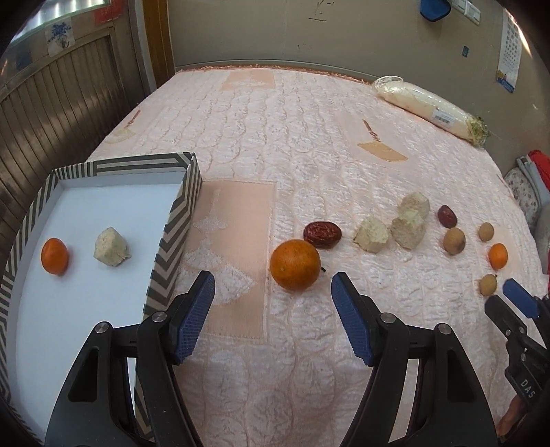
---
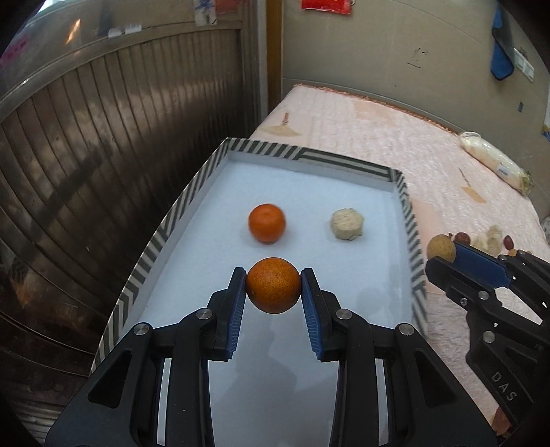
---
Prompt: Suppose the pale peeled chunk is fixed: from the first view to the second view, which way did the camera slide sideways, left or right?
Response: left

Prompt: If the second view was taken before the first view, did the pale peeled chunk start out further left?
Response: no

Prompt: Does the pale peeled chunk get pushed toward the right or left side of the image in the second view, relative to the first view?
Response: right

